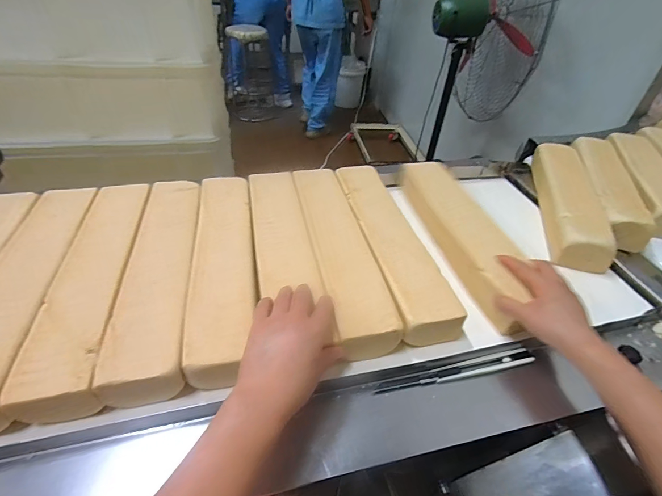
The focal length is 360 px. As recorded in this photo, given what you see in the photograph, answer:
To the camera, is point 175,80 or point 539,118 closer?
point 175,80

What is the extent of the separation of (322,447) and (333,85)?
105.91 inches

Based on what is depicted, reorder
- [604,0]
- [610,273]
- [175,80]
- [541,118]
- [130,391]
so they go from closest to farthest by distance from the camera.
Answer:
1. [130,391]
2. [610,273]
3. [175,80]
4. [604,0]
5. [541,118]

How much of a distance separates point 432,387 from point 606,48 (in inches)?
57.82

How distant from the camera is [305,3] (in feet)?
7.687

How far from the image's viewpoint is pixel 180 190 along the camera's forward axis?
0.572 m

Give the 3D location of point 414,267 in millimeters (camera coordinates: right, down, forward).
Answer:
(108, 25, 460)

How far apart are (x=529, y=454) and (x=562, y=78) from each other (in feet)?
4.649

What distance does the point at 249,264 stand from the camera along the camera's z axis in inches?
18.17

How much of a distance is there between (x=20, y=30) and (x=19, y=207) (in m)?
0.278

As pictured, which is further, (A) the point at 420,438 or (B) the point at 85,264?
(B) the point at 85,264

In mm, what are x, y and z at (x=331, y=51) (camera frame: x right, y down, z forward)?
(6, -1409, 2553)

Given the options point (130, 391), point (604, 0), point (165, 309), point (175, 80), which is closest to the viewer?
point (130, 391)

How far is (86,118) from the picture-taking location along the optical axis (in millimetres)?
669

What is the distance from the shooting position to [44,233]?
0.490 m

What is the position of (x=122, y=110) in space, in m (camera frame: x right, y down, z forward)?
(-0.389, -0.256, 0.663)

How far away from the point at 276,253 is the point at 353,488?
0.901m

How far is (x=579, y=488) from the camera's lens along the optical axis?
420 millimetres

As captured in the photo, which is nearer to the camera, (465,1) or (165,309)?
(165,309)

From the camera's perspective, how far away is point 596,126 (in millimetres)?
1329

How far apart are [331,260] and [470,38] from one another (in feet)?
4.590

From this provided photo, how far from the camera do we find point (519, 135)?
1562mm

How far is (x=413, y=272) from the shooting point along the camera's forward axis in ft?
1.496
